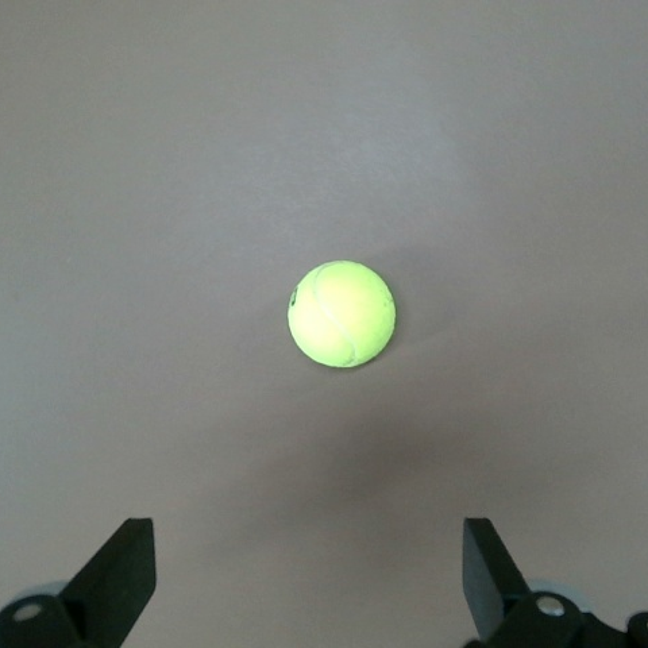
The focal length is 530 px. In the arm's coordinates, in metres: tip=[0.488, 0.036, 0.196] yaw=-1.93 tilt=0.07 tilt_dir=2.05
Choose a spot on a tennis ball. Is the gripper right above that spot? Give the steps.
Tennis ball: at (340, 309)
Where the gripper would land: (341, 381)
Error right in the picture ≈ 0.003 m
Error up in the picture ≈ 0.054 m
Picture right, in the arm's axes = (cos(yaw), sin(yaw)) = (cos(-1.93), sin(-1.93)) = (-0.352, -0.936)
Picture up, in the arm's axes = (-sin(yaw), cos(yaw)) = (0.936, -0.352)
Move = error right × picture right + error up × picture up = 0.003 × (-0.352, -0.936) + 0.054 × (0.936, -0.352) = (0.049, -0.022) m
New position = tip + move = (0.488, 0.036) + (0.049, -0.022) = (0.537, 0.014) m
Length of the move = √(0.049² + (-0.022)²) = 0.054 m
Lined up (within 0.02 m)? 0.054 ≥ 0.02, so no
